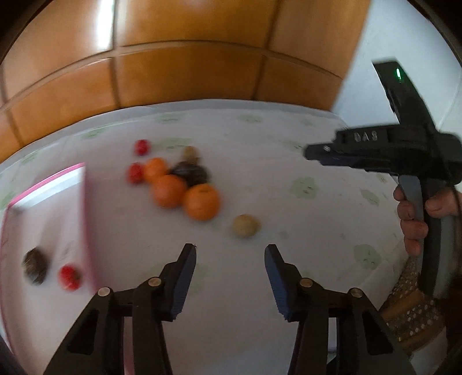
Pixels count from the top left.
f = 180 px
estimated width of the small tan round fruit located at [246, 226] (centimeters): 3.1
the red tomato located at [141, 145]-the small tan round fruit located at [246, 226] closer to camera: small tan round fruit
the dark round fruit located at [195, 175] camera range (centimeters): 20.7
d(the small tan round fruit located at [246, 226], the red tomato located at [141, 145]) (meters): 0.199
